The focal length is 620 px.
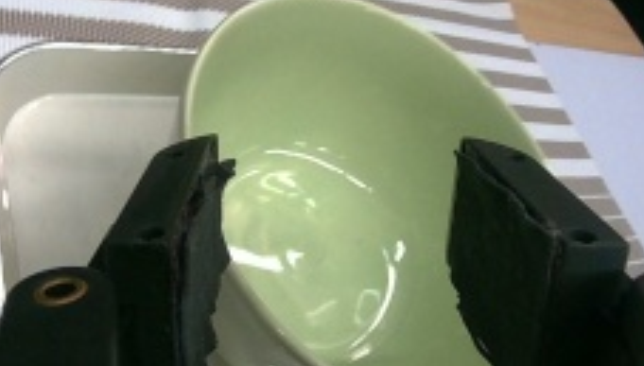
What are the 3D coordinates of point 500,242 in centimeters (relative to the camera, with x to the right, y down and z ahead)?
(2.5, 0.8, 8.9)

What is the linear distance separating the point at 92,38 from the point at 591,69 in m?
0.33

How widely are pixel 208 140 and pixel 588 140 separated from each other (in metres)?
0.31

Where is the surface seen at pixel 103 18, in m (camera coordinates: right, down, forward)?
(-0.082, -0.061, 0.223)

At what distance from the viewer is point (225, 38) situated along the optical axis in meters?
0.15

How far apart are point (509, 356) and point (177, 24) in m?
0.20

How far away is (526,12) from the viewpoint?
1.467ft

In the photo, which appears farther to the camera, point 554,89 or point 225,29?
point 554,89

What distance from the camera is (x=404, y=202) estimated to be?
22.1 cm

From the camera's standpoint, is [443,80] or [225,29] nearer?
[225,29]

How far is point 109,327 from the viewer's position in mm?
63

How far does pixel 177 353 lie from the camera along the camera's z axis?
7.6 centimetres

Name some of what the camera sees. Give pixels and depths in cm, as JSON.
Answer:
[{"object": "green bowl", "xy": [324, 197], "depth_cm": 21.7}, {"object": "white square plate", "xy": [55, 137], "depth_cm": 18.8}]

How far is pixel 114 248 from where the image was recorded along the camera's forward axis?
73 millimetres

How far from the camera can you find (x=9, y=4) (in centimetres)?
20.5

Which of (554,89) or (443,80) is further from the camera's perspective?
(554,89)

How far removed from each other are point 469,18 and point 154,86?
0.715ft

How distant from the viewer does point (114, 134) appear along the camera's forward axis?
199mm
